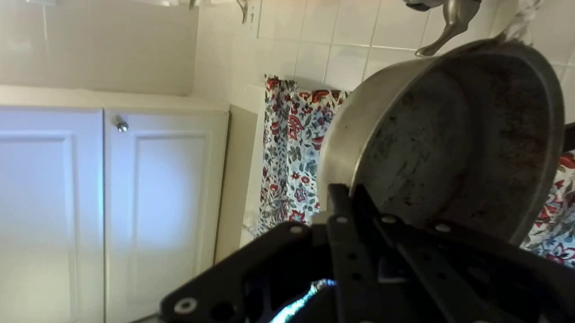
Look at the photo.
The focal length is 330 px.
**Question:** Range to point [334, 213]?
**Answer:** The camera is 133 mm from point [334, 213].

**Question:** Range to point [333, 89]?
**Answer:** The camera is 693 mm from point [333, 89].

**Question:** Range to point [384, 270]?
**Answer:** The camera is 112 mm from point [384, 270].

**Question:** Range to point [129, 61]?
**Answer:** The camera is 1112 mm from point [129, 61].

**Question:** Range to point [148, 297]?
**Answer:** The camera is 1230 mm from point [148, 297].

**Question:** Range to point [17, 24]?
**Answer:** The camera is 910 mm from point [17, 24].

